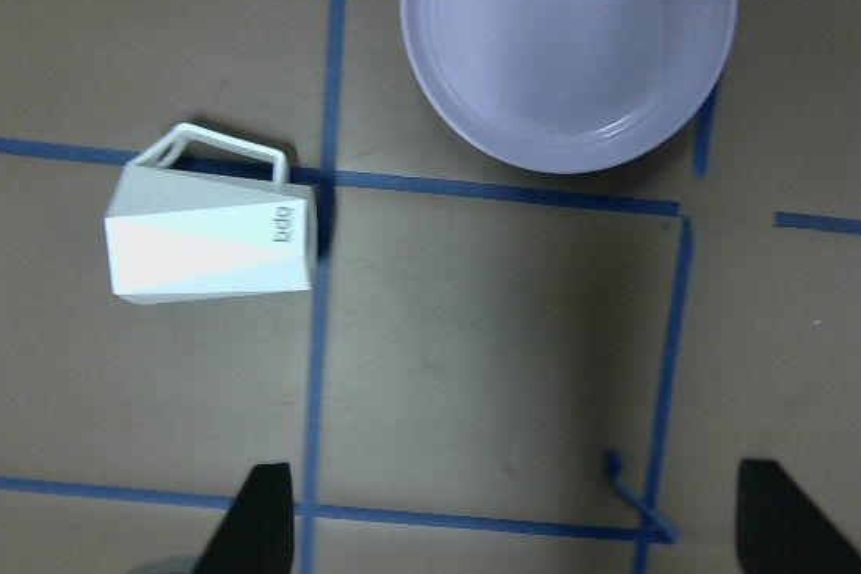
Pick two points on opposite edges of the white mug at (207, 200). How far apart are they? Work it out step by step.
Real span ≈ 10.7 cm
Edges: (202, 126), (215, 296)
Span in the image = √((215 − 202)² + (296 − 126)²) = 170 px
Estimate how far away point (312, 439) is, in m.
0.505
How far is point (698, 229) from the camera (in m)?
0.483
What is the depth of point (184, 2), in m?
0.451
